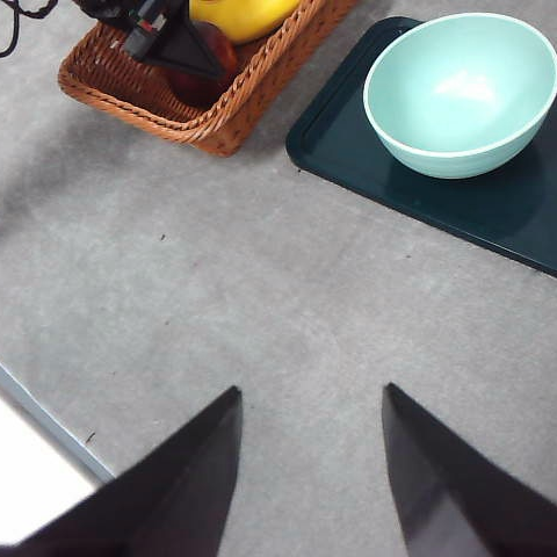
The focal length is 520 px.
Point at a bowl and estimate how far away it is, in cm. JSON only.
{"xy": [458, 93], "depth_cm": 38.6}
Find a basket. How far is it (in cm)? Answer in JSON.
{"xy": [98, 74], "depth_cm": 47.3}
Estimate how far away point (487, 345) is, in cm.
31.5
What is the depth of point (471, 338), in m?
0.32
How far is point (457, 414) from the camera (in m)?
0.30
